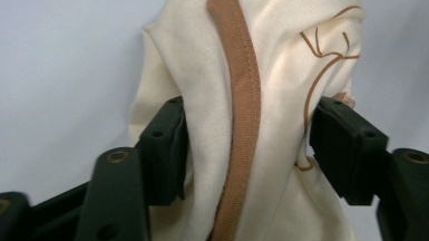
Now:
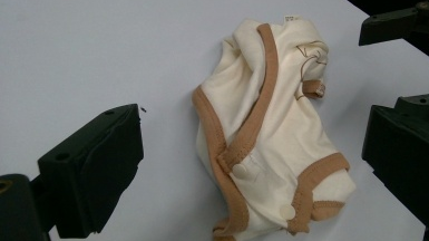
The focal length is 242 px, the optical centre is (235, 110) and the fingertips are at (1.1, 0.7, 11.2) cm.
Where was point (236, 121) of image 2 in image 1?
out of view
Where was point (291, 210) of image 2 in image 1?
out of view
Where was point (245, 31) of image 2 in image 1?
[181, 22]
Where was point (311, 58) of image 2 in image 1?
[332, 63]
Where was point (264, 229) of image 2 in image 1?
out of view
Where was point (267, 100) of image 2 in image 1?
[234, 224]
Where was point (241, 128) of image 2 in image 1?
out of view
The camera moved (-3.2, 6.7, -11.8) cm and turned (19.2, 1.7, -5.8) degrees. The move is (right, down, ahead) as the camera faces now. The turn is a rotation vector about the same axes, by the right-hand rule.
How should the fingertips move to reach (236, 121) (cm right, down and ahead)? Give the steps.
Match in image 1: out of view, so can't triangulate
Depth by eye ≈ 15.8 cm
Right of the camera = (x - centre x) · depth / focal length = (236 - 235) · 15.8 / 242 = 0.1 cm
Down from the camera = (y - centre y) · depth / focal length = (121 - 110) · 15.8 / 242 = 0.7 cm
Offset = (right, down, depth) - fingertips = (0.1, 0.7, 15.8) - (1.1, 0.7, 11.2) = (-1.0, 0.0, 4.6) cm
Between the fingers? no
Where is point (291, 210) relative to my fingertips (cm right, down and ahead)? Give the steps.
Match in image 1: out of view, so can't triangulate
Depth by eye ≈ 14.0 cm
Right of the camera = (x - centre x) · depth / focal length = (291 - 235) · 14.0 / 242 = 3.2 cm
Down from the camera = (y - centre y) · depth / focal length = (210 - 110) · 14.0 / 242 = 5.8 cm
Offset = (right, down, depth) - fingertips = (3.2, 5.8, 14.0) - (1.1, 0.7, 11.2) = (2.1, 5.1, 2.8) cm
Between the fingers? no
